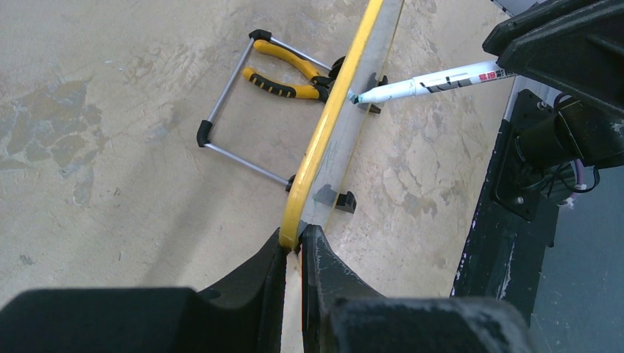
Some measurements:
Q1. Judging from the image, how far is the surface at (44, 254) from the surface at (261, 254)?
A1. I get 9.6 inches.

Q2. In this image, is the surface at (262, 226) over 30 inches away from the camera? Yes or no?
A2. no

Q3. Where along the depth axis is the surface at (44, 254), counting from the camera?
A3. 9.7 inches, roughly.

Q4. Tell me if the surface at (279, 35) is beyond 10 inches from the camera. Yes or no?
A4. yes

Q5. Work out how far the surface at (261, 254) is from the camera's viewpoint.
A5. I'd say 4.1 inches.

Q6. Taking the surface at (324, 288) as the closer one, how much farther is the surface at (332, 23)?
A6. By about 12.7 inches.

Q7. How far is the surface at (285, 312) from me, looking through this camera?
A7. 3.9 inches, roughly.

